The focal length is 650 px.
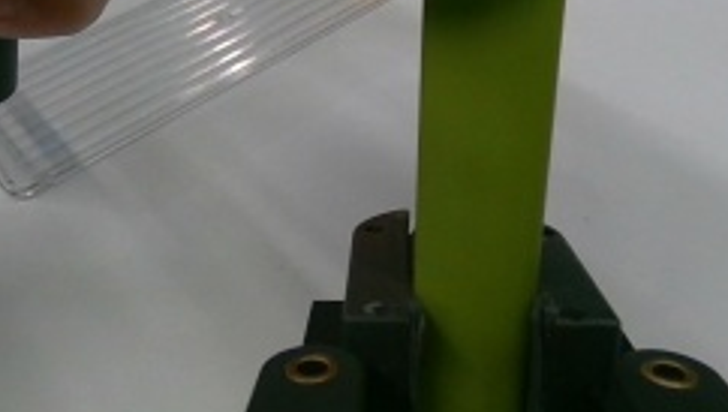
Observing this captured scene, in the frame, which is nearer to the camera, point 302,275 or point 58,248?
point 302,275

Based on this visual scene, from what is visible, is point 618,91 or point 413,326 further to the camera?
point 618,91

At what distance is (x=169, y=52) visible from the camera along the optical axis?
31.4 centimetres

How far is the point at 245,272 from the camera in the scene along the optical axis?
220mm

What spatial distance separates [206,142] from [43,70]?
109mm

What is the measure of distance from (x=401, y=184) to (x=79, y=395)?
12.5cm

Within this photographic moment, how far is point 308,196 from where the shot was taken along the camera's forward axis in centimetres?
24.0

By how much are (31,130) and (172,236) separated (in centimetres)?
10.0

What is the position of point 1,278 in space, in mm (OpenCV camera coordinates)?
(-127, 25, 231)

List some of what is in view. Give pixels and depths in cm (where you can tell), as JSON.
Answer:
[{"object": "clear rack", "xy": [169, 37]}, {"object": "case", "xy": [482, 142], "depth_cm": 7.3}]

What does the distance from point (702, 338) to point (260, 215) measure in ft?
0.49

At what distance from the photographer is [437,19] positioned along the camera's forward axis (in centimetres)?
7.1

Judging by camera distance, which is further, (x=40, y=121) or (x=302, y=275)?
(x=40, y=121)

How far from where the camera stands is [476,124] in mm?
72

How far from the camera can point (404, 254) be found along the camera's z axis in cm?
9.1

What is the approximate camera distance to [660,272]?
200mm

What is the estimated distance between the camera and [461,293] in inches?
3.05

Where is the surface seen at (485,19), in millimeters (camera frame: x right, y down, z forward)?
(13, -20, 69)
